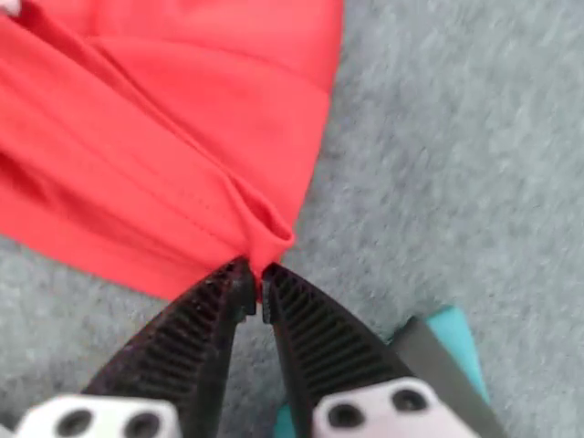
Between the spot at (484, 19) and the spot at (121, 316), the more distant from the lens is the spot at (484, 19).
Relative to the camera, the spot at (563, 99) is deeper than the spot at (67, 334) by 8 centimeters.
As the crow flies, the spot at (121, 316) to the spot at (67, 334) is 2 centimeters.
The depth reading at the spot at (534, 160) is 25 centimeters.
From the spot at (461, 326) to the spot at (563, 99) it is 15 centimeters.
